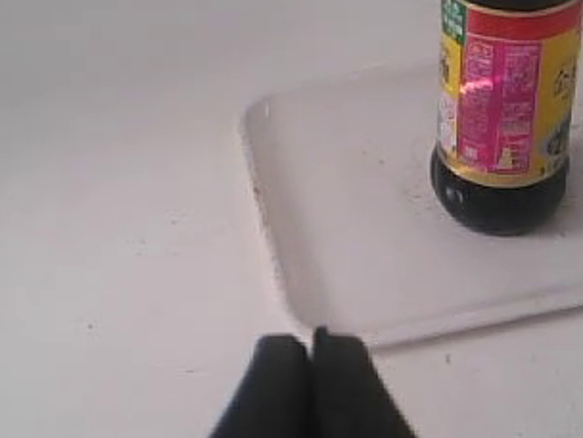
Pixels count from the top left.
Where in the image can you see the bottle? Return JSON. Answer: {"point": [516, 22]}
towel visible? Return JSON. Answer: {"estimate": false}
